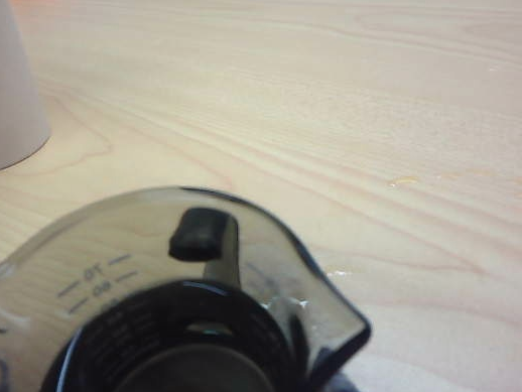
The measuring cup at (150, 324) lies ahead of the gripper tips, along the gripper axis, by 0.037 m.
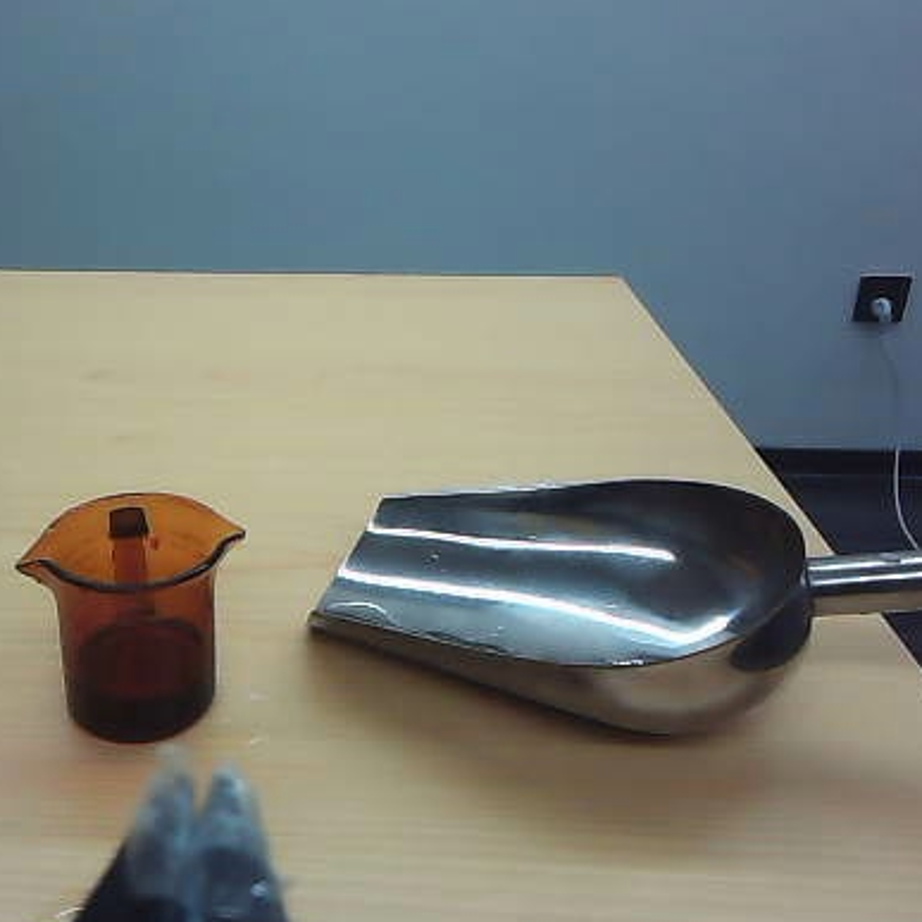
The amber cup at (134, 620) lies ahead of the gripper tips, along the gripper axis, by 0.178 m.
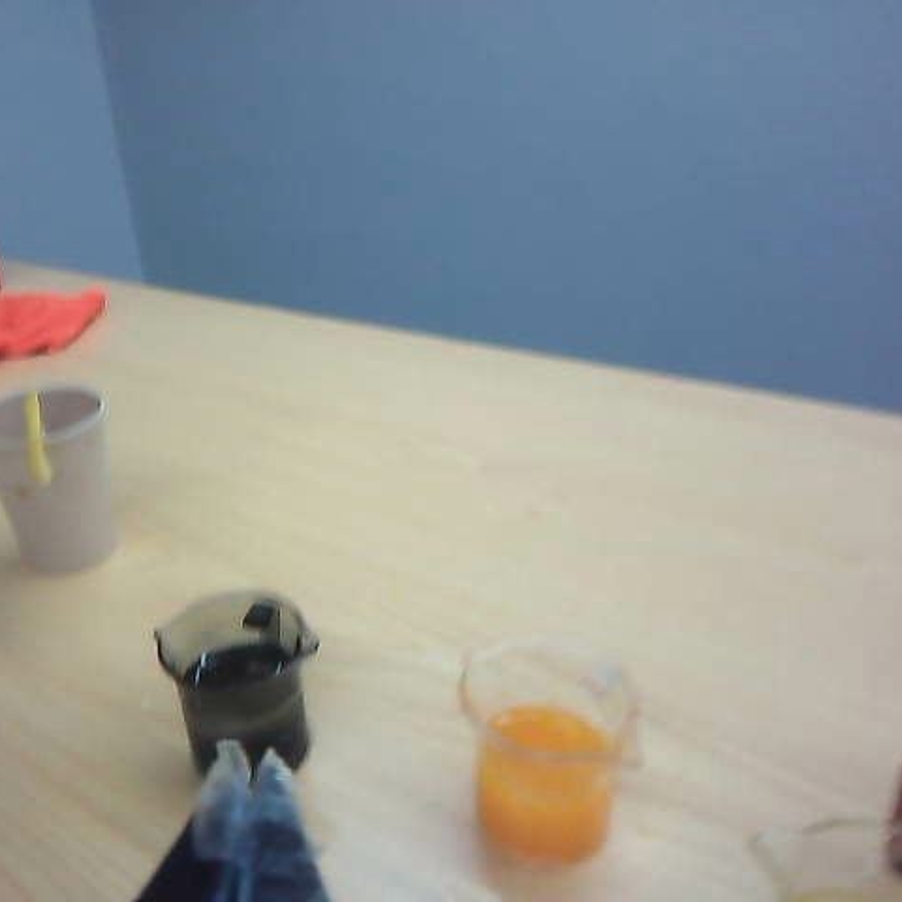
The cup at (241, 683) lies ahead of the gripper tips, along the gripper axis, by 0.169 m.
